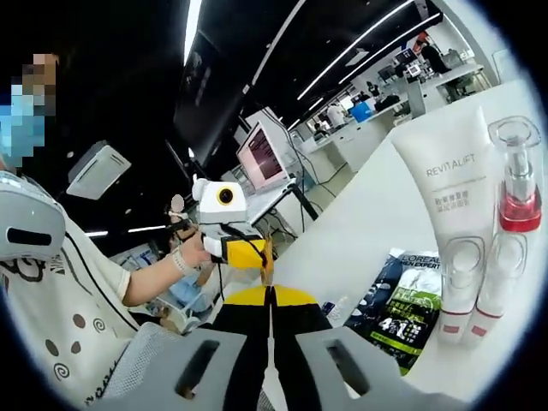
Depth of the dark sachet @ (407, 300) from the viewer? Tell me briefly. It's 0.144 m away.
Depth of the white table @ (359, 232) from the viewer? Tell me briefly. It's 0.342 m away.
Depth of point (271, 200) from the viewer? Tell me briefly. It's 0.578 m away.
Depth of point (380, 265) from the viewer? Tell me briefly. It's 0.228 m away.
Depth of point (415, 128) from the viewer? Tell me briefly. It's 0.574 m away.
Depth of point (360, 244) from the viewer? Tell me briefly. It's 0.308 m away.
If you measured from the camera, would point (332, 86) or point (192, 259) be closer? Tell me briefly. Point (192, 259) is closer.
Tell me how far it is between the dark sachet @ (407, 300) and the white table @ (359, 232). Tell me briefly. I'd say 0.207 m.
